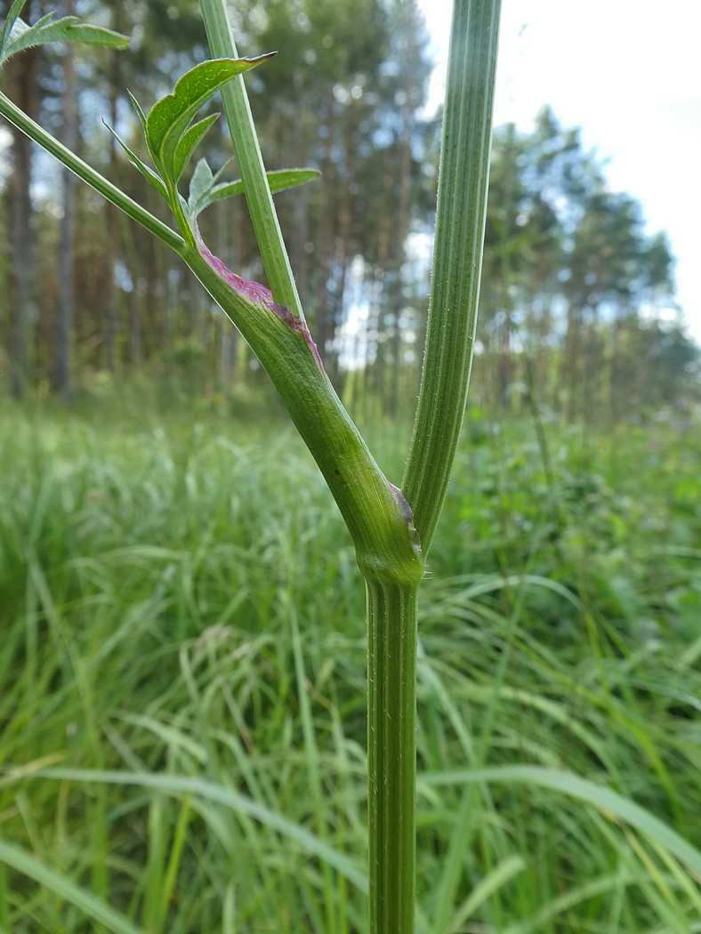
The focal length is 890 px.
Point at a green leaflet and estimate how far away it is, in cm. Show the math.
Position in the image: (229, 189)
Edge pixels: (189, 193), (319, 173)
Span in pixels = sqrt((319 - 189)^2 + (193 - 173)^2) = 132 px
Real span: about 1.8 cm
Distance from the camera = focal length * real span / span in pixels = 890 * 1.8 / 132 = 12.1 cm
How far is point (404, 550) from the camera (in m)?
0.112
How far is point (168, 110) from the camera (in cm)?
10.5
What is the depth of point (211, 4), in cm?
10.6
